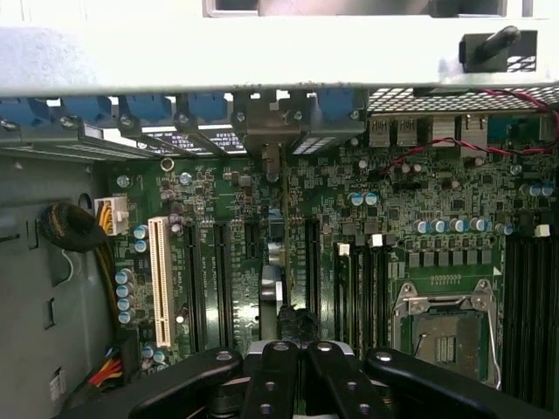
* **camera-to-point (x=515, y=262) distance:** 24.6 cm
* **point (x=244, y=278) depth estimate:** 24.1 cm
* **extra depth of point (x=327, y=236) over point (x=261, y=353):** 13.4 cm
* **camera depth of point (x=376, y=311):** 24.5 cm
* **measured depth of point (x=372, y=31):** 8.2 cm
